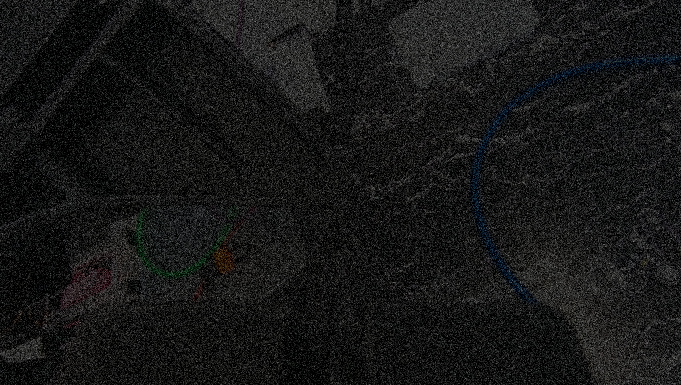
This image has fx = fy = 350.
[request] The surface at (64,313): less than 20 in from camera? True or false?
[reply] False.
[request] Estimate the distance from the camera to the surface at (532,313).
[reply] Roughly 1.3 in.
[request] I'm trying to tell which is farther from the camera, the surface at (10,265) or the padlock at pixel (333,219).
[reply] The surface at (10,265).
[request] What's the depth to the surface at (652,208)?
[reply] Roughly 16.7 in.
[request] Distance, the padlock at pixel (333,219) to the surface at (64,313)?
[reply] Roughly 36.0 in.
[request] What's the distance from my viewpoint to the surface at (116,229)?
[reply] Roughly 31.0 in.
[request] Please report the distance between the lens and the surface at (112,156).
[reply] Roughly 4.3 in.
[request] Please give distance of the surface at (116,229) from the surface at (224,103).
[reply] Roughly 33.0 in.
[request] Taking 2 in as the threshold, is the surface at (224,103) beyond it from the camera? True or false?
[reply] True.
